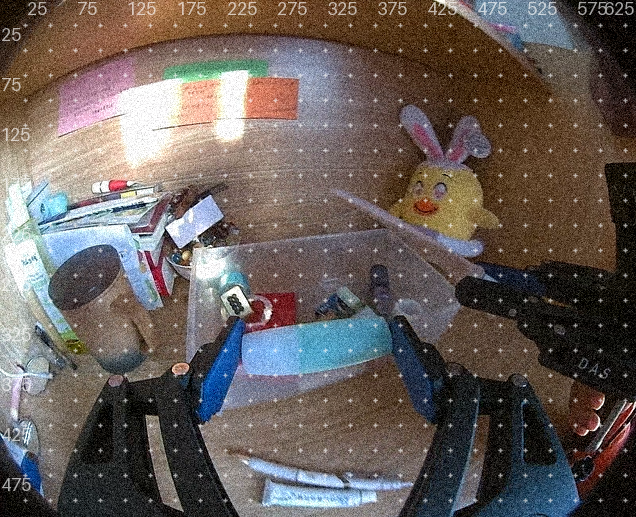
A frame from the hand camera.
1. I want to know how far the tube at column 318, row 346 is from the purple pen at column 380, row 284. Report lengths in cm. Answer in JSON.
{"value_cm": 22.0}
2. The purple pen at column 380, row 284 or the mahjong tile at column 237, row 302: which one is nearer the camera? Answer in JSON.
{"value": "mahjong tile"}
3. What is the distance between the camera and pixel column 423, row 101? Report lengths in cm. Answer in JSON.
{"value_cm": 35.3}
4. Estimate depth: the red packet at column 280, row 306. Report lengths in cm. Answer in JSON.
{"value_cm": 27.6}
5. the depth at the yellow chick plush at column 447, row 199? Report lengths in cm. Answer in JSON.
{"value_cm": 32.8}
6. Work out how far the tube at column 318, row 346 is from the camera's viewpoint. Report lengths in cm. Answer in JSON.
{"value_cm": 10.2}
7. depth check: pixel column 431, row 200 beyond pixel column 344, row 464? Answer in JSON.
{"value": true}
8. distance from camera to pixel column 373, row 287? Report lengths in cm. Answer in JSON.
{"value_cm": 31.0}
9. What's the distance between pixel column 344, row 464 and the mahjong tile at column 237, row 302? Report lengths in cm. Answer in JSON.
{"value_cm": 19.6}
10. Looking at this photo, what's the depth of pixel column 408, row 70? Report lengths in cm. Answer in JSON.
{"value_cm": 31.2}
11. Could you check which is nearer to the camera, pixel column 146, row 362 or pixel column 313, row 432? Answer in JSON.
{"value": "pixel column 313, row 432"}
